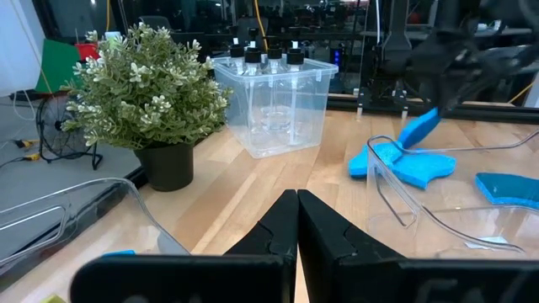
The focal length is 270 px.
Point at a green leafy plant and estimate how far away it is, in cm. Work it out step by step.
Location: (150, 103)
Edges: (142, 148), (152, 29)
Size in the image = √((152 − 142)² + (148 − 29)²) = 119 px
Real size ≈ 14.6 cm
Distance from the camera = focal length × real size / size in the image = 270 × 14.6 / 119 = 33.1 cm
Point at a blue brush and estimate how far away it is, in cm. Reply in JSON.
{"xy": [416, 130], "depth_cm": 45.0}
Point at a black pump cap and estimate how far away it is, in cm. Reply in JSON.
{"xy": [253, 55], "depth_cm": 49.6}
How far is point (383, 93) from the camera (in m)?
0.687
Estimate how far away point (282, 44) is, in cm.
55.9
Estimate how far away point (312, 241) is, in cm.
7.7
